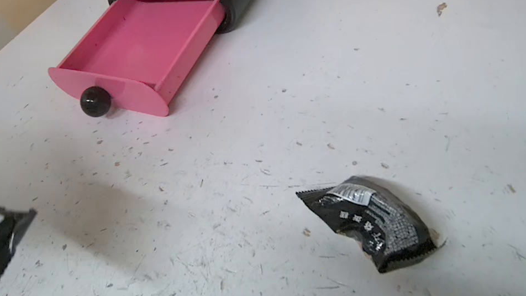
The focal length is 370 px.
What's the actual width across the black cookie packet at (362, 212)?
Roughly 1.4 in.
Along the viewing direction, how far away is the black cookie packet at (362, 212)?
It's about 8.9 in away.
